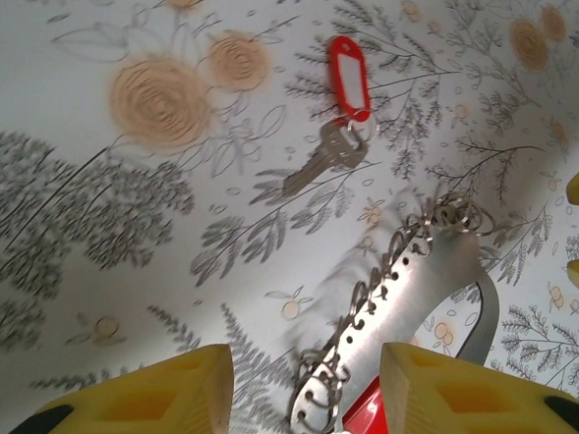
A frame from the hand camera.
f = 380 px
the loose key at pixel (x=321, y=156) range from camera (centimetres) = 18.7
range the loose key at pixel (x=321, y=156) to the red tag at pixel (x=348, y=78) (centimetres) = 4.7
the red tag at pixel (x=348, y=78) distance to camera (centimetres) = 19.8
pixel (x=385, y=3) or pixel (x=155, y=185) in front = pixel (x=155, y=185)
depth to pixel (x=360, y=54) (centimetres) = 20.4
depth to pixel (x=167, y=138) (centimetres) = 16.0
